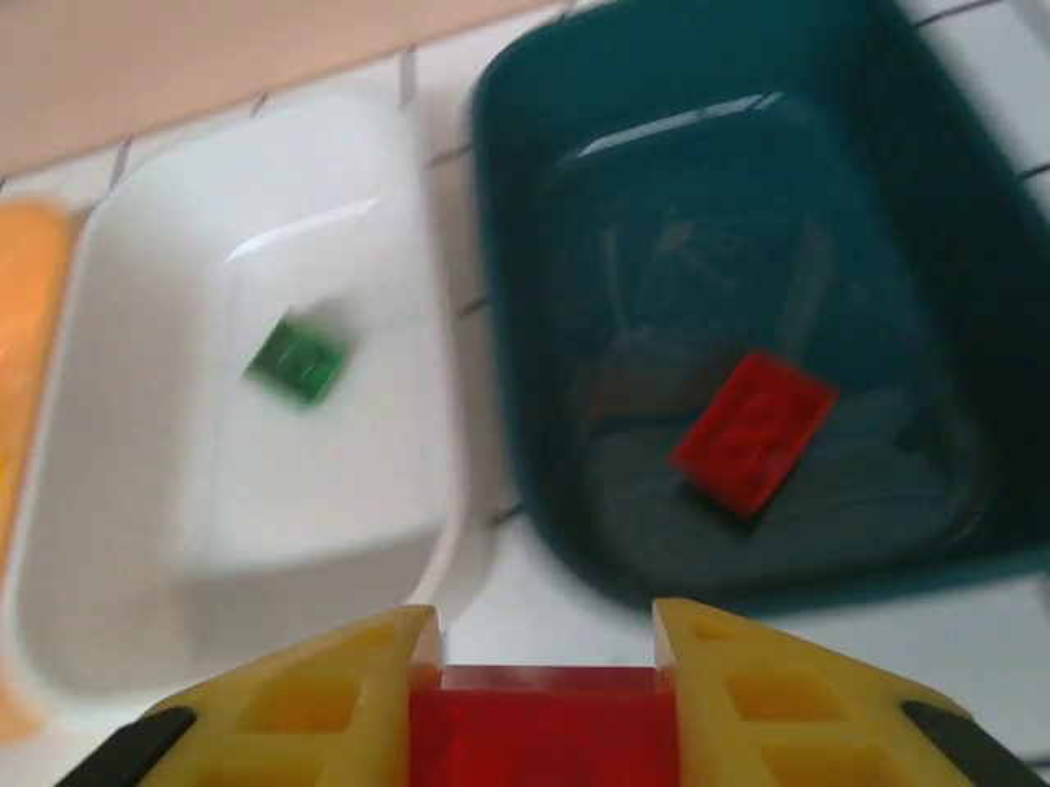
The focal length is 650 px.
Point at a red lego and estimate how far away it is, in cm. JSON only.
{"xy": [742, 450], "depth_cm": 21.6}
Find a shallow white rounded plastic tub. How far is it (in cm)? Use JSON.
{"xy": [209, 523], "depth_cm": 27.5}
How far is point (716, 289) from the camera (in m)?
0.265
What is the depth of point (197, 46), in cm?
37.5
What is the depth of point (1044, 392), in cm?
18.5
